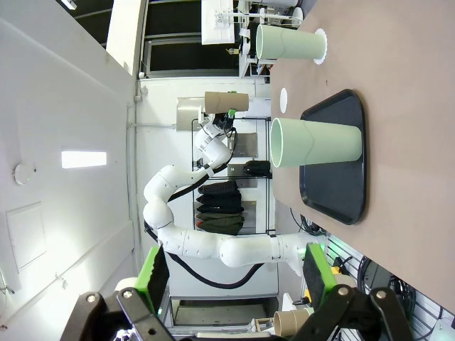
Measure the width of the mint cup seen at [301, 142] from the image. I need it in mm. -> The estimated width of the mint cup seen at [301, 142] is 72mm.
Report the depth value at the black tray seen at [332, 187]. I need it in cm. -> The black tray seen at [332, 187] sits 55.2cm from the camera.
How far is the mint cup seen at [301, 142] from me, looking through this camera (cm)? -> The camera sees the mint cup seen at [301, 142] at a depth of 39.9cm.
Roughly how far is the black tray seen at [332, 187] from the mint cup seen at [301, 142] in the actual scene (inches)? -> Taking depth into account, the black tray seen at [332, 187] and the mint cup seen at [301, 142] are 8.2in apart.
